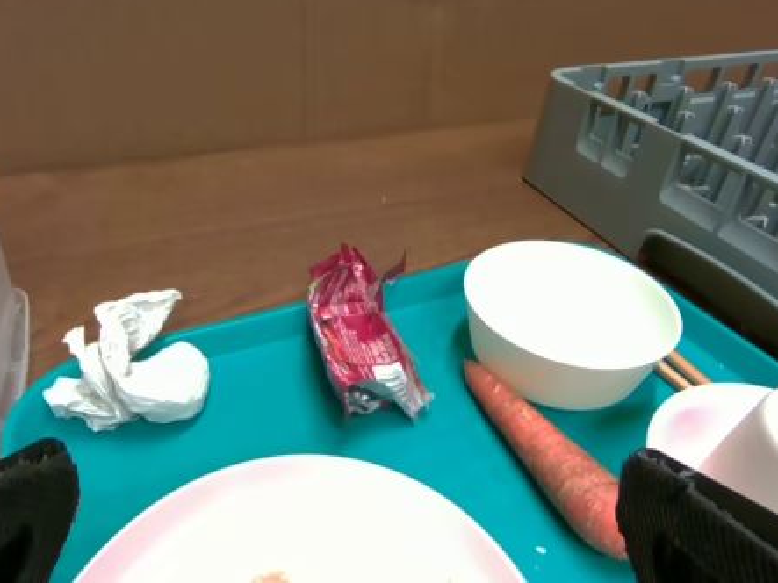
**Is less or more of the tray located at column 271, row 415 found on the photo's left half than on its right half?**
more

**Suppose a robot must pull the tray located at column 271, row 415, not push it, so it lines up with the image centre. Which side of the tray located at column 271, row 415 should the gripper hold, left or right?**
right

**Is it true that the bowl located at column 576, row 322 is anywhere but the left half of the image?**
yes

